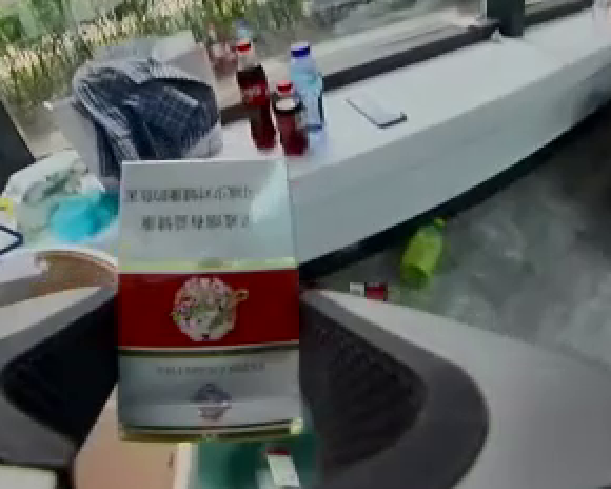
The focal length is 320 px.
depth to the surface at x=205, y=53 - 55.6 cm
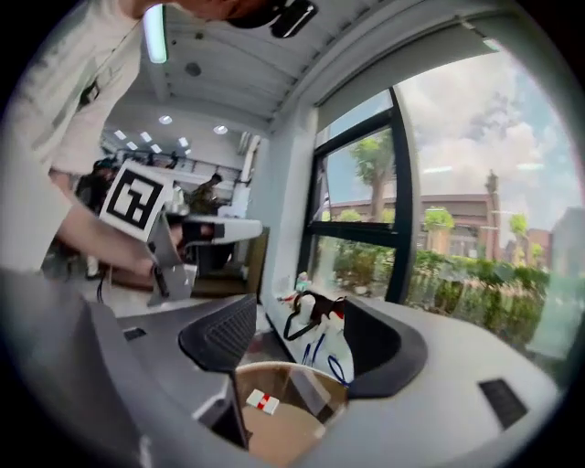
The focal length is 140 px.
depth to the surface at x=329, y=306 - 80.7 cm
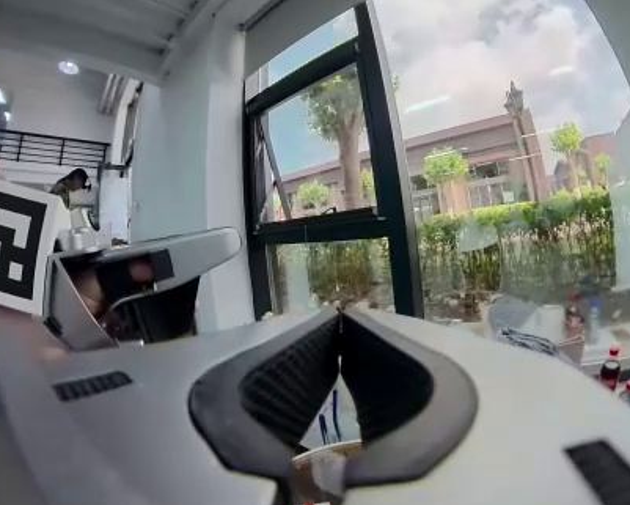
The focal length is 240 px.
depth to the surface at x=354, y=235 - 97.0 cm
